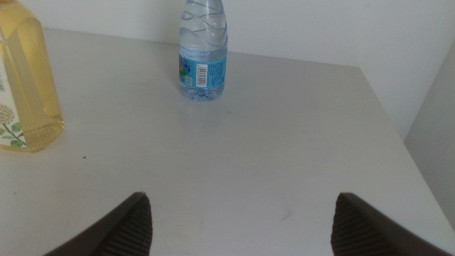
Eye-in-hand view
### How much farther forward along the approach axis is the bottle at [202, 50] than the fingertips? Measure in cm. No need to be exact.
31

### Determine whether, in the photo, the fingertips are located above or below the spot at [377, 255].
above

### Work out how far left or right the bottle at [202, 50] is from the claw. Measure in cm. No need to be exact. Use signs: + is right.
-4

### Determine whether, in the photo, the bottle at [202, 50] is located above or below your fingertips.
above

